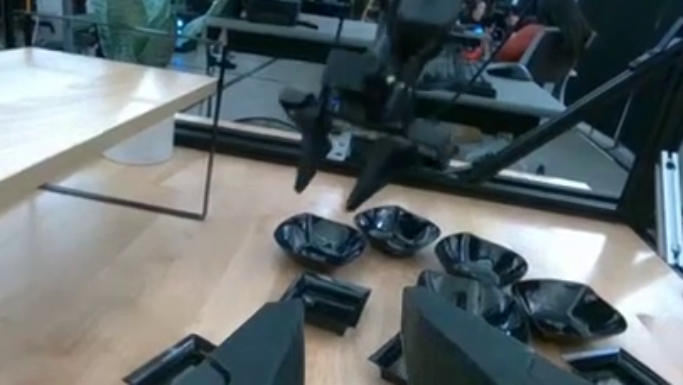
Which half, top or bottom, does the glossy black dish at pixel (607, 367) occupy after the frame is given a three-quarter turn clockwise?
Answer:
Top.
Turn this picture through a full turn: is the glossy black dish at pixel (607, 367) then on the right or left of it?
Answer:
Right.
